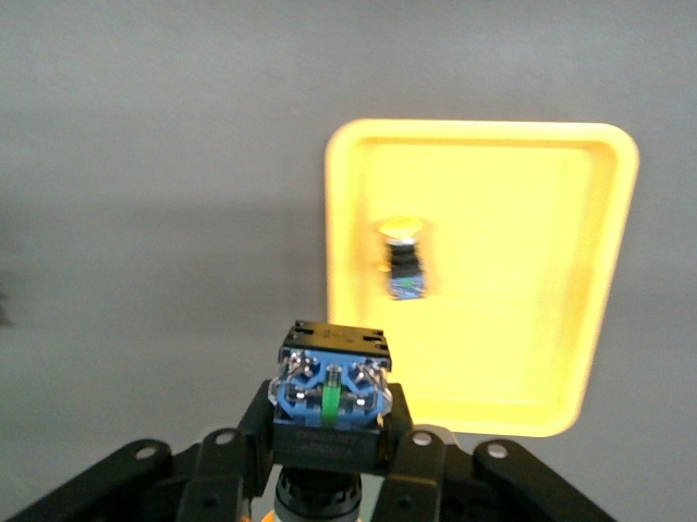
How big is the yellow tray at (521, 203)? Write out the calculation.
Actual size ≈ 26.9 cm
Edges: (328, 275), (610, 280)
Size in the image = √((610 − 328)² + (280 − 275)²) = 282 px
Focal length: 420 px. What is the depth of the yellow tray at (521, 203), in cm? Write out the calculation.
Depth = focal length × actual size ÷ size in the image = 420 × 26.9 ÷ 282 = 40.1 cm
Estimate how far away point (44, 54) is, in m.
0.401
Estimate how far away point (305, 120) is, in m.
0.398
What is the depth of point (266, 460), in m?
0.134
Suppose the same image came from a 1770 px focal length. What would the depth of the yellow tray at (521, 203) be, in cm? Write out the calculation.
Depth = focal length × actual size ÷ size in the image = 1770 × 26.9 ÷ 282 = 168.8 cm
